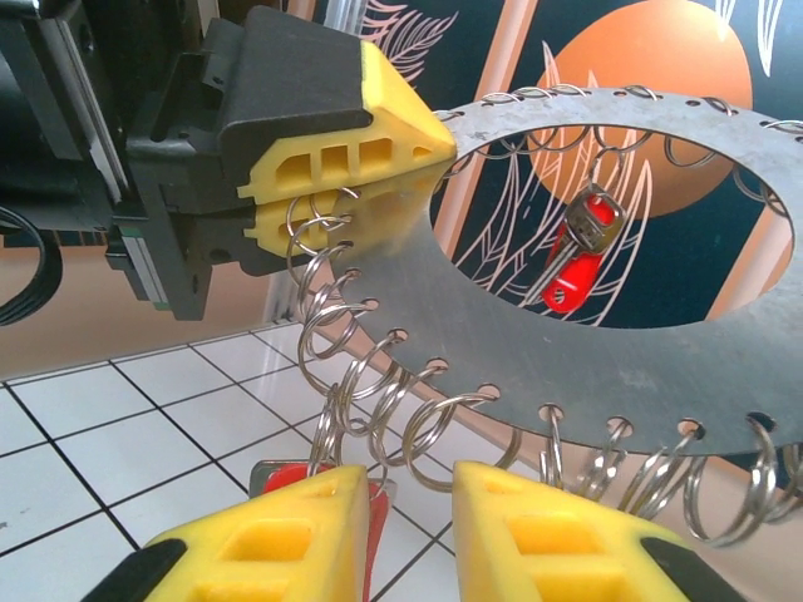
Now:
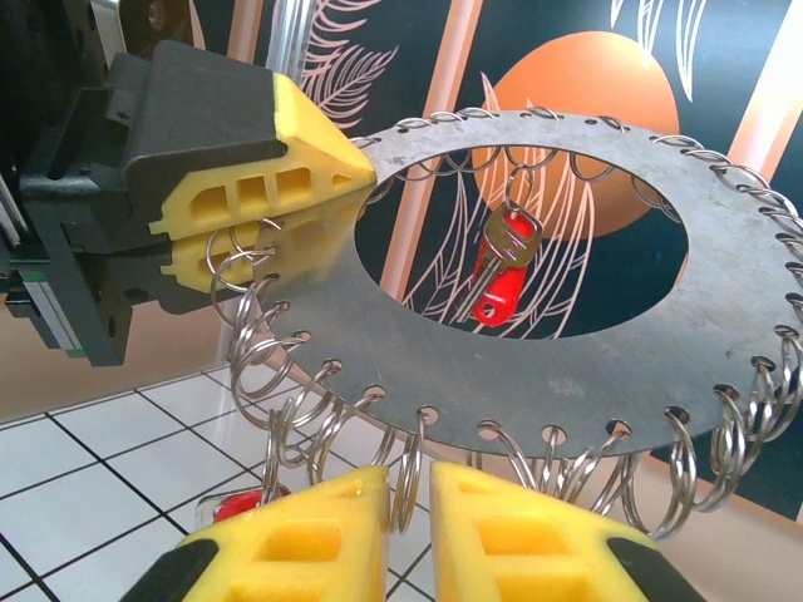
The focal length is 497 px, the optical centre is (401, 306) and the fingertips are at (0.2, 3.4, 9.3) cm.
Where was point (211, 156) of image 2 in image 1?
[300, 123]
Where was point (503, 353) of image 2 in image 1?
[574, 338]
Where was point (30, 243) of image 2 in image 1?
[131, 201]
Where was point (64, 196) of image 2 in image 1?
[164, 158]
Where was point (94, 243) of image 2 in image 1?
[187, 204]
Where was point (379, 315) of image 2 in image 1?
[448, 289]
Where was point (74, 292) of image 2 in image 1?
[166, 249]
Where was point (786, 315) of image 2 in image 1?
out of view
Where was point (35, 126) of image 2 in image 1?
[140, 89]
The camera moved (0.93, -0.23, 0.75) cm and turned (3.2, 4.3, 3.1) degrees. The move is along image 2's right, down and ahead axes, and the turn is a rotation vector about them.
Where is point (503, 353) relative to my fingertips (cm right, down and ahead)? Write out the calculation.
Same point in image 1: (574, 338)
Lens distortion: small
Without the rotation = (574, 338) rotated by (-3.2, -4.3, -3.1) degrees = (536, 357)
Disparity in x = 536 − 503 = 33 px
Pixels from centre = 536 − 401 = 135 px
Depth = (focal length × move right − pixels from centre × move ahead) / disparity = (497 × 0.93 − 135 × 0.75) / 33 = (462.21 − 101.25) / 33 = 360.96 / 33 = 10.9 cm
Right of the camera = (x − centre x) × depth / focal length = (503 − 401) × 10.9 / 497 = 2.2 cm
Down from the camera = (y − centre y) × depth / focal length = (353 − 306) × 10.9 / 497 = 1.0 cm
Offset = (right, down, depth) − fingertips = (2.2, 1.0, 10.9) − (0.2, 3.4, 9.3) = (2.0, -2.4, 1.6) cm
Between the fingers? no
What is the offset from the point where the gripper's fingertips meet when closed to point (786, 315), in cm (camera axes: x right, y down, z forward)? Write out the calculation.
Same point in image 1: out of view, so can't triangulate
Estimated depth ≈ 10.3 cm
Right of the camera = (x − centre x) × depth / focal length = (786 − 401) × 10.3 / 497 = 8.0 cm
Down from the camera = (y − centre y) × depth / focal length = (315 − 306) × 10.3 / 497 = 0.2 cm
Offset = (right, down, depth) − fingertips = (8.0, 0.2, 10.3) − (0.2, 3.4, 9.3) = (7.8, -3.2, 1.0) cm
Between the fingers? no
